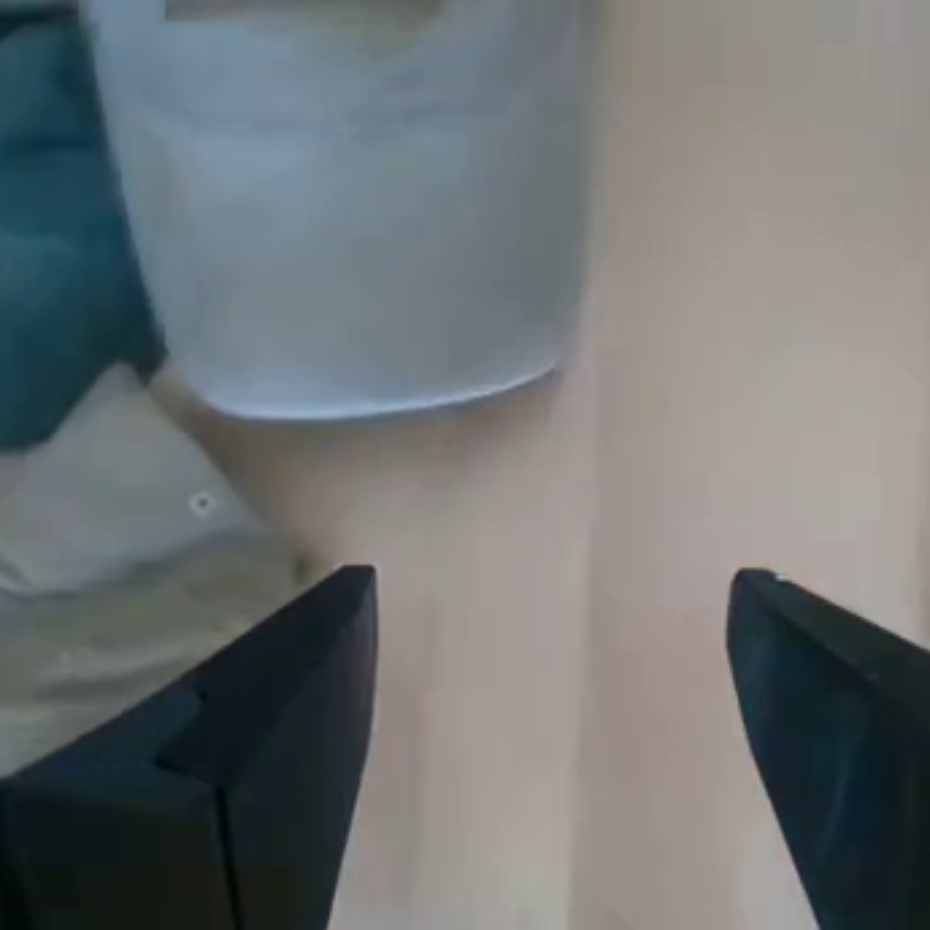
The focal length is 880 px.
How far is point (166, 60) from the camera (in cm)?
23.4
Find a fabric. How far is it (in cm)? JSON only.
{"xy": [344, 133], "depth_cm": 23.1}
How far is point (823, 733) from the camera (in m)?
0.08
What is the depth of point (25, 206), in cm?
27.6
